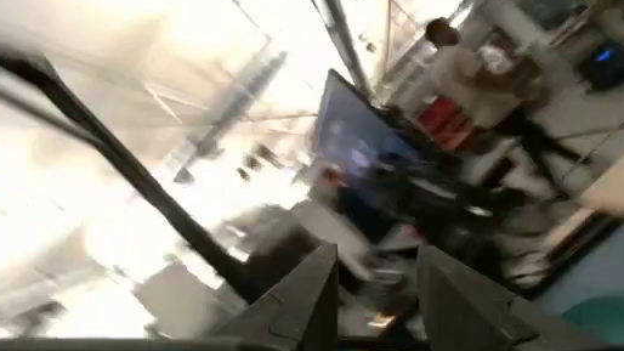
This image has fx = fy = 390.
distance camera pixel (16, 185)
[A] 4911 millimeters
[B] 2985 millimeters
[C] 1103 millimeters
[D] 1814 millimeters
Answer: B
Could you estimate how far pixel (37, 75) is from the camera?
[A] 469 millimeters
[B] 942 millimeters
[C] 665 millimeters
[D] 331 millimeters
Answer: C
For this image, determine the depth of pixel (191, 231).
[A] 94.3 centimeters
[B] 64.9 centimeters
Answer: B
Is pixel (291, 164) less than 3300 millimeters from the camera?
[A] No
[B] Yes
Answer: A
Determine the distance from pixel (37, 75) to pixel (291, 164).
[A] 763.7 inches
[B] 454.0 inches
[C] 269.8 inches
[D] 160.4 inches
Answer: D
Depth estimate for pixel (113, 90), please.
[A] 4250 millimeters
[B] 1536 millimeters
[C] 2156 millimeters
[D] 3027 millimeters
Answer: D
